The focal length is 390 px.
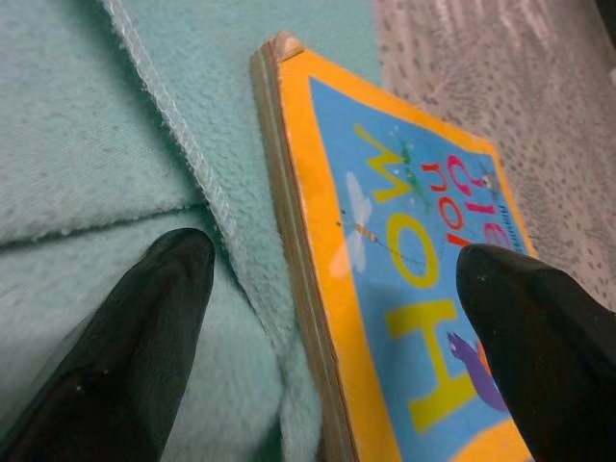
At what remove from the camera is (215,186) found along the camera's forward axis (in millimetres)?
97

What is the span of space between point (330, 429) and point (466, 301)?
4.7 cm

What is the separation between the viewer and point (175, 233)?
0.092 metres

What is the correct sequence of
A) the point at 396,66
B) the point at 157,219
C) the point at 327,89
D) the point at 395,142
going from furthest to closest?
the point at 396,66 → the point at 395,142 → the point at 327,89 → the point at 157,219

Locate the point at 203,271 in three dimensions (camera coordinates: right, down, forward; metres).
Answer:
(-0.025, 0.010, 0.090)

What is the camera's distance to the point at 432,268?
5.54 inches

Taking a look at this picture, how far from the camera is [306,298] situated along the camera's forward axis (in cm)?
10.5

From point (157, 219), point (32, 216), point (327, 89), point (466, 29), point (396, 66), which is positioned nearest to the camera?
point (32, 216)

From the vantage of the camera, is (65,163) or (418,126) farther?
(418,126)

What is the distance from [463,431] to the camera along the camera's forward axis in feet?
0.400

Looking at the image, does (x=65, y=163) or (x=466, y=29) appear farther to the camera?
(x=466, y=29)

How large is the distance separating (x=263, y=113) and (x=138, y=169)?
0.043 metres

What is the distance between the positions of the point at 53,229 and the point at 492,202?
19.1 centimetres

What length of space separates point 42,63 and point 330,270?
0.269 ft

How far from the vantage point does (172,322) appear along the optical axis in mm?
72

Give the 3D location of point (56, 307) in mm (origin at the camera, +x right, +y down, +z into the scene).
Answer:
(-51, 15, 78)

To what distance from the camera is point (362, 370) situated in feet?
0.335

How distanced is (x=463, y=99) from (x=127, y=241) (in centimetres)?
22.4

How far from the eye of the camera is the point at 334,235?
0.112 metres

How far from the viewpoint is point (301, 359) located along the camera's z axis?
0.339 ft

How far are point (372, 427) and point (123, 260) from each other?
0.239ft

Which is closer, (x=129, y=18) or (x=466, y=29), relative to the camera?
(x=129, y=18)

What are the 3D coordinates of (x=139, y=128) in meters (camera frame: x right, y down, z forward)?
(-0.042, -0.025, 0.094)
